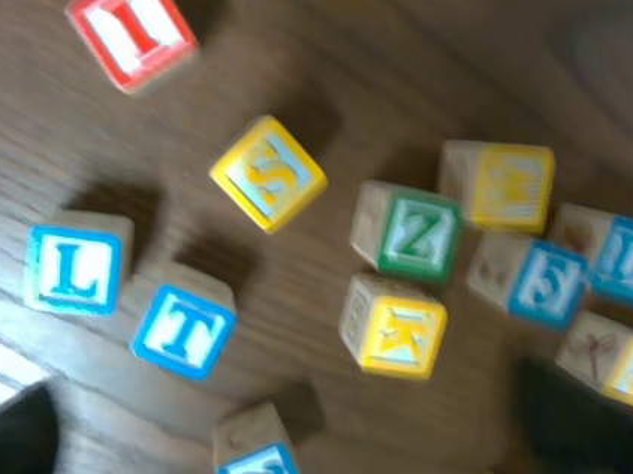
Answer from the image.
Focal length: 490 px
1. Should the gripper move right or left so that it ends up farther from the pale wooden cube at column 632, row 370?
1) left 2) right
1) left
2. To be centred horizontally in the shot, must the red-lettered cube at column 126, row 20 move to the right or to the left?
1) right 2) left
1) right
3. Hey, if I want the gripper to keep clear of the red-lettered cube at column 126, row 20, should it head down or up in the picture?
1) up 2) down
2) down
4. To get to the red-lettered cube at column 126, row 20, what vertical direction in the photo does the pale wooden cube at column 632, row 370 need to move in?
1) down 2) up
2) up
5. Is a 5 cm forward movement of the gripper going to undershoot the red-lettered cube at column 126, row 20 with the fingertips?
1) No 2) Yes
2) Yes
